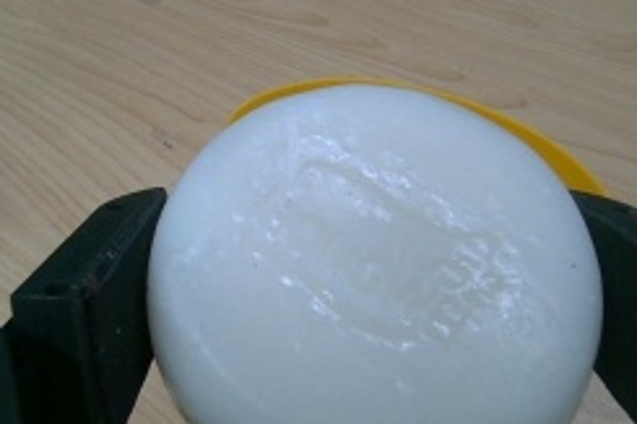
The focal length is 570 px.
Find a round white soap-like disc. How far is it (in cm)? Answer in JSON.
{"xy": [378, 284], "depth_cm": 7.2}
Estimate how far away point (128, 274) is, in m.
0.078
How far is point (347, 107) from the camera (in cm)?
8.4
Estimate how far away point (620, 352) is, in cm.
8.1
